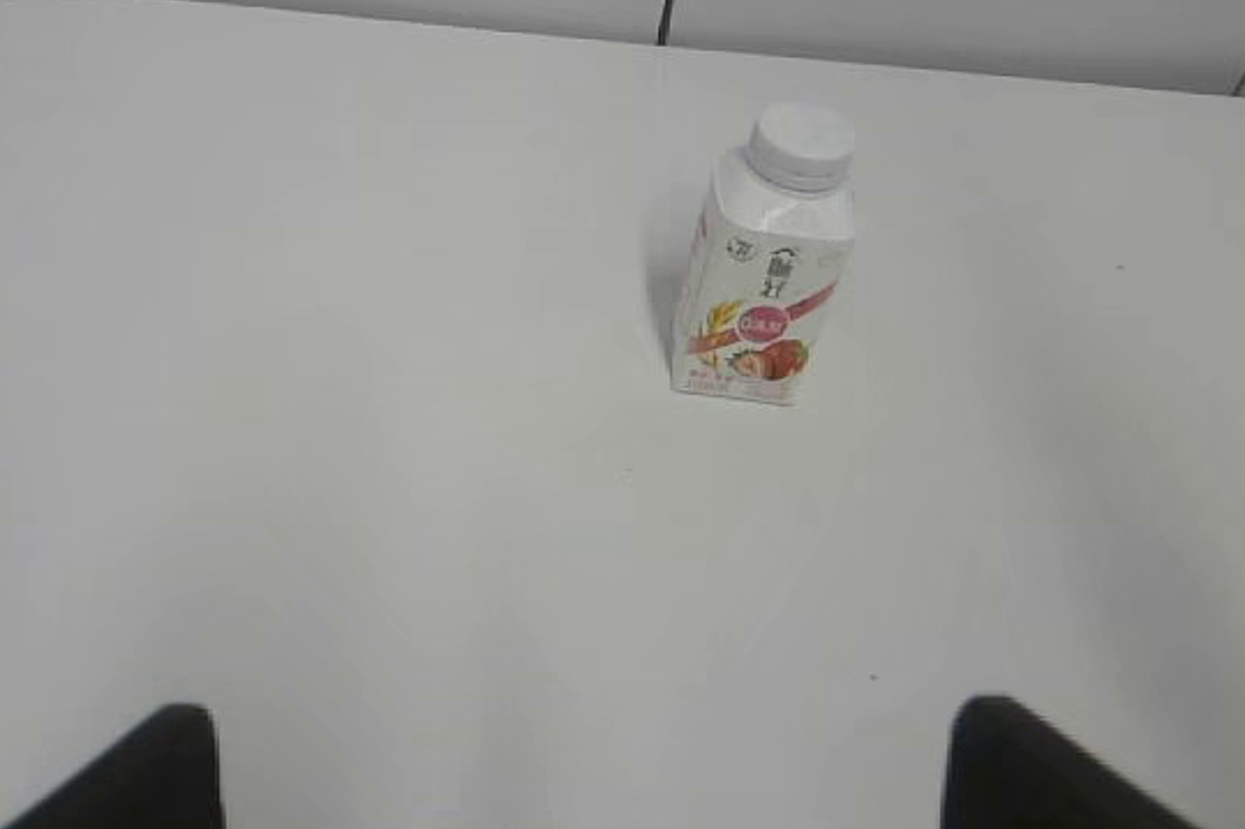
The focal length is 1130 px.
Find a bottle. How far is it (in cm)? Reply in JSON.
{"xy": [761, 280], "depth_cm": 44.4}
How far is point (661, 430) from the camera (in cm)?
47.8
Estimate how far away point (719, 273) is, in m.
0.448
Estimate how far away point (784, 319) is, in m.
0.457
